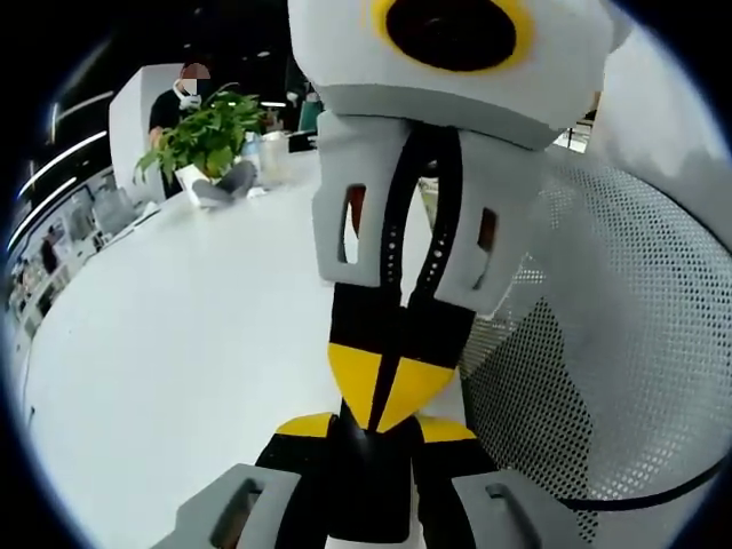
Ranking the spot at (x=524, y=237) and the spot at (x=208, y=126) by distance from the camera, which comes out farther?
spot at (x=208, y=126)

The spot at (x=471, y=236) and the spot at (x=341, y=416): how much farther off is the second one (inches)? Digits only.
1.4

How distant is the spot at (x=524, y=237) from the spot at (x=499, y=284) (inches)? Digits only.
0.7

what depth is the spot at (x=499, y=284) at
In inches, please. Digits only.
2.9

Distance between the spot at (x=339, y=383) and the spot at (x=363, y=231) please
In inches, please. Digits only.
2.3

